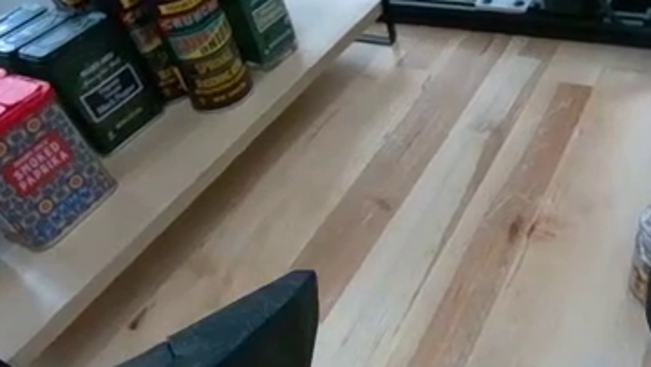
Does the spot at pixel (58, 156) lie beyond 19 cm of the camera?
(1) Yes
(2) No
(1) Yes
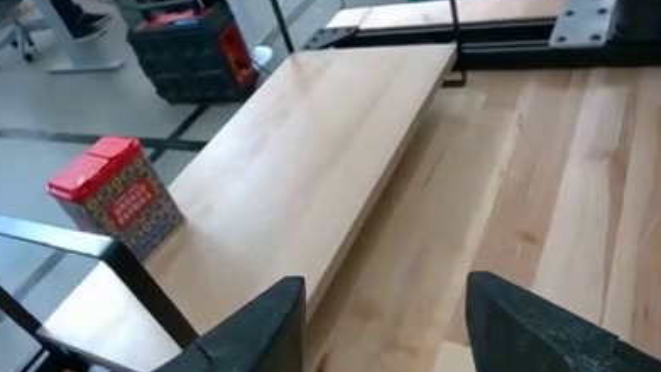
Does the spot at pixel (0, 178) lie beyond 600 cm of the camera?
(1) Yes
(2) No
(2) No
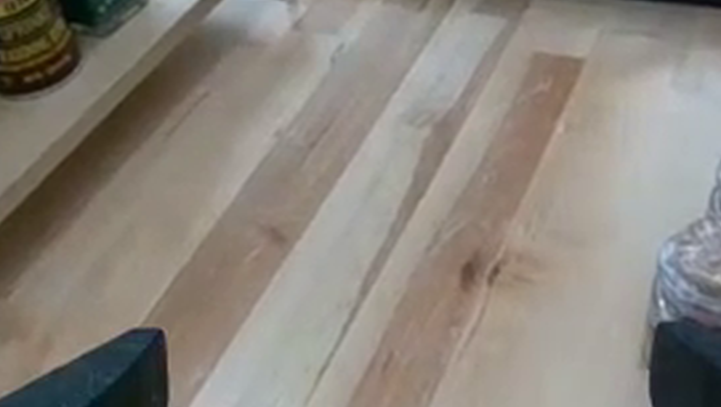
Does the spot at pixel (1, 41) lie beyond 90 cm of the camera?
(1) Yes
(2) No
(2) No
